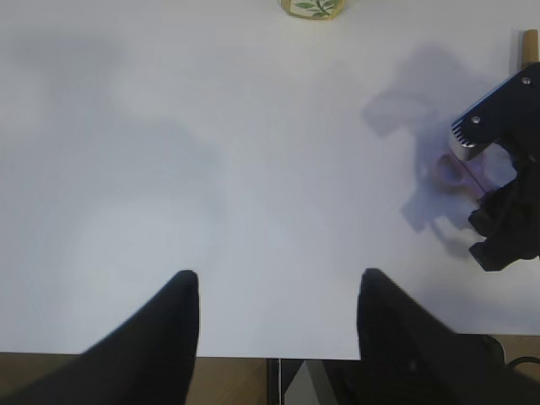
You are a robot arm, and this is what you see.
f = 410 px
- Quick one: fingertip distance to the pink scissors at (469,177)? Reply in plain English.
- The pink scissors at (469,177) lies roughly 322 millimetres from the fingertips.
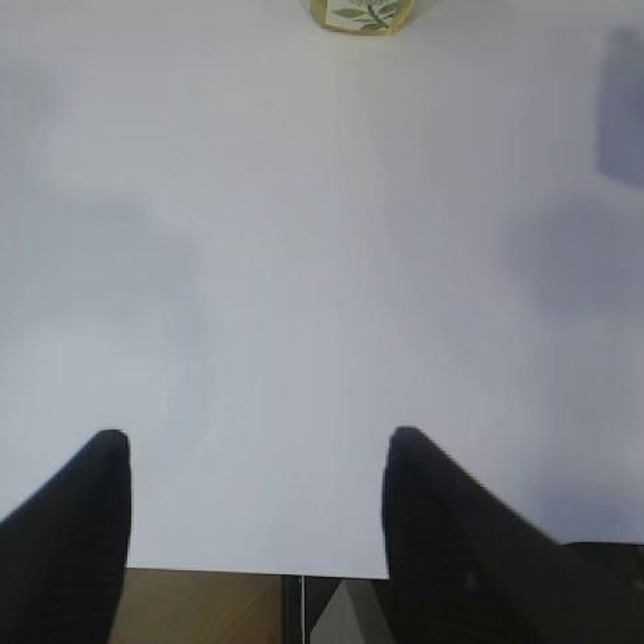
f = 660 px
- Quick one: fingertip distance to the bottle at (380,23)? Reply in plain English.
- The bottle at (380,23) lies roughly 332 millimetres from the fingertips.
